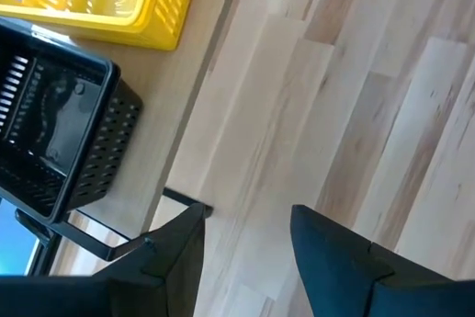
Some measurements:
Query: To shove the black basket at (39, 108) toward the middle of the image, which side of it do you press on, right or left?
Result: left
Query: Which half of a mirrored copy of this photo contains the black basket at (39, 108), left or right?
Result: right
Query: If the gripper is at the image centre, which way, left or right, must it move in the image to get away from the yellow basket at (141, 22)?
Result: right
